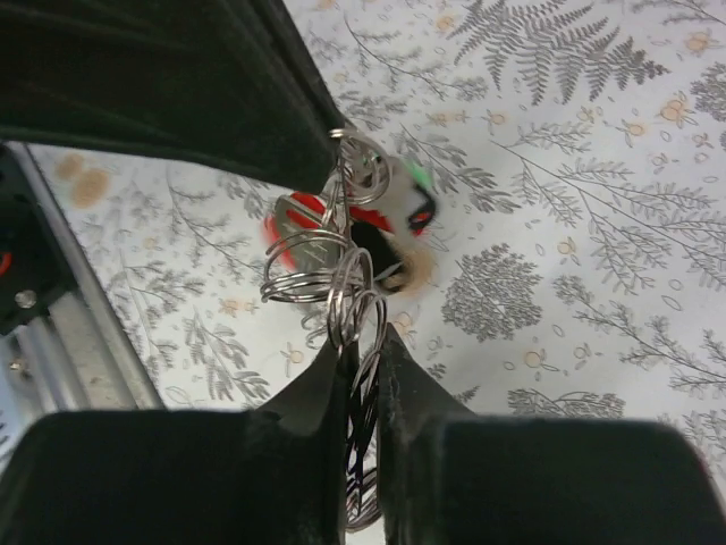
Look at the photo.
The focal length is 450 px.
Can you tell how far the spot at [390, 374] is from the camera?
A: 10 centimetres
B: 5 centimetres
A: 10 centimetres
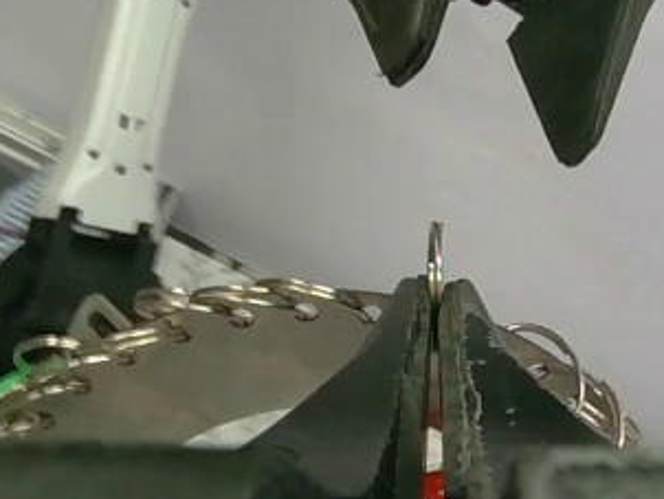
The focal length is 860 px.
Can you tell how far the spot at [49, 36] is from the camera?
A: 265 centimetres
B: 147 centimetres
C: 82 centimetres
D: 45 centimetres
C: 82 centimetres
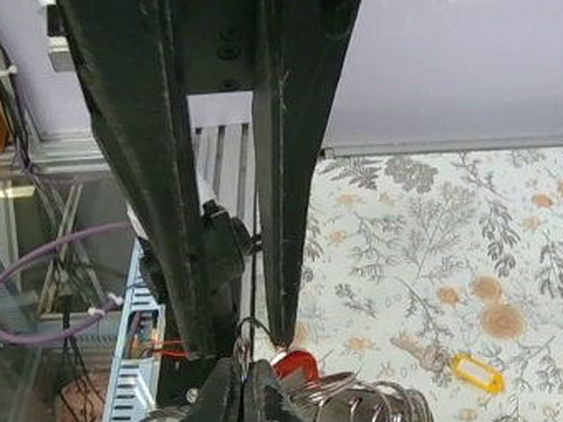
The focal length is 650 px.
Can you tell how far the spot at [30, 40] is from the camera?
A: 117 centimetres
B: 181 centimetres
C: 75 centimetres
C: 75 centimetres
